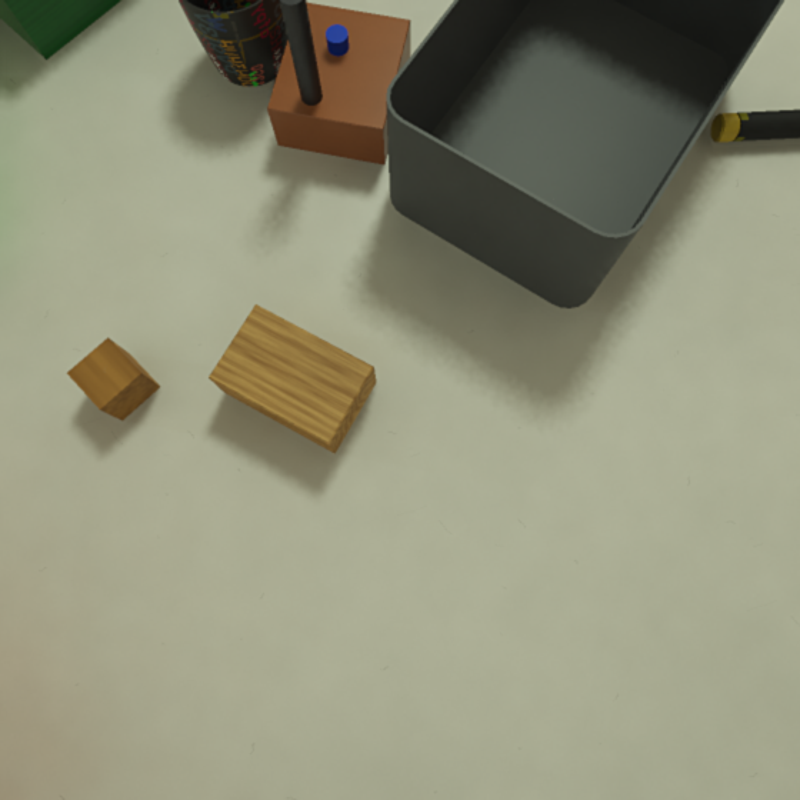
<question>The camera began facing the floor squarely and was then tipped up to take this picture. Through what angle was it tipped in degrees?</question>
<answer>14</answer>
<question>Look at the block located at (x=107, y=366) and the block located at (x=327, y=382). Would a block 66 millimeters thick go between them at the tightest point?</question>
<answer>no</answer>
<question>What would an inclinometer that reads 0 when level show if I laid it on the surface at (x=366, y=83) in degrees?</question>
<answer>0</answer>
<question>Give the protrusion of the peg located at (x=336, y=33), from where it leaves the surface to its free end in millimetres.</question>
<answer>9</answer>
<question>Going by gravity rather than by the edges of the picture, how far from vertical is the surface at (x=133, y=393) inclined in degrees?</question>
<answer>0</answer>
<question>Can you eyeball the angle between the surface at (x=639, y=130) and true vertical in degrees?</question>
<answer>90</answer>
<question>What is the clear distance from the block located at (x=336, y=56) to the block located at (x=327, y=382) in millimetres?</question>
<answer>100</answer>
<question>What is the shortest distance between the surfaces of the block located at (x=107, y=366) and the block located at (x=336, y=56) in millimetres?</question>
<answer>136</answer>
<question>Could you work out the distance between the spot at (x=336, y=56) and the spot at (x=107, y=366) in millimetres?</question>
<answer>191</answer>
